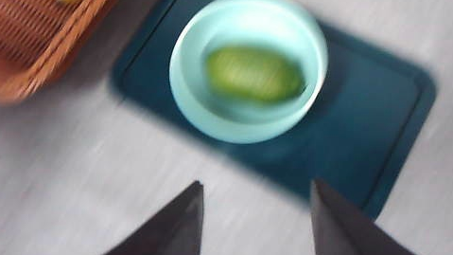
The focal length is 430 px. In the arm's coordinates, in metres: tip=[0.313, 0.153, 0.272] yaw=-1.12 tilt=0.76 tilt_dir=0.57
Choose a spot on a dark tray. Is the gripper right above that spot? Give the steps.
Dark tray: at (354, 139)
Going straight down, the gripper lands at: (286, 238)
Error right in the image: about 0.060 m
Error up in the image: about 0.080 m
Image right, in the arm's axes = (cos(yaw), sin(yaw)) = (cos(-1.12), sin(-1.12)) = (0.436, -0.900)
Image up, in the arm's axes = (-sin(yaw), cos(yaw)) = (0.900, 0.436)
Move = error right * image right + error up * image up = 0.060 * (0.436, -0.900) + 0.080 * (0.900, 0.436) = (0.098, -0.019) m
New position = tip + move = (0.313, 0.153) + (0.098, -0.019) = (0.411, 0.134) m
Length of the move = sqrt(0.098^2 + (-0.019)^2) = 0.100 m
Lined up (within 0.02 m)? 0.100 >= 0.02, so no
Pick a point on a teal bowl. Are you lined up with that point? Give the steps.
Teal bowl: at (261, 19)
Going straight down, the gripper lands at: (286, 238)
Error right in the image: about -0.016 m
Error up in the image: about 0.171 m
Image right, in the arm's axes = (cos(yaw), sin(yaw)) = (cos(-1.12), sin(-1.12)) = (0.436, -0.900)
Image up, in the arm's axes = (-sin(yaw), cos(yaw)) = (0.900, 0.436)
Move = error right * image right + error up * image up = -0.016 * (0.436, -0.900) + 0.171 * (0.900, 0.436) = (0.147, 0.089) m
New position = tip + move = (0.313, 0.153) + (0.147, 0.089) = (0.460, 0.242) m
Length of the move = sqrt(0.147^2 + 0.089^2) = 0.172 m
Lined up (within 0.02 m)? 0.172 >= 0.02, so no
